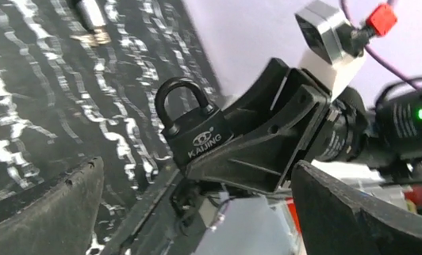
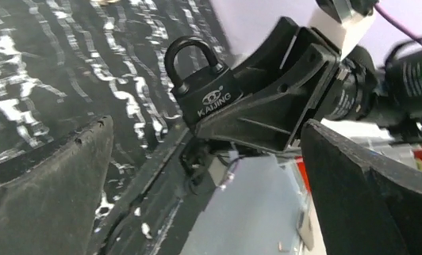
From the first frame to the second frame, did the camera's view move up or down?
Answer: down
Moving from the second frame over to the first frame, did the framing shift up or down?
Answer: up
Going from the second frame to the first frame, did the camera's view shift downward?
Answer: no
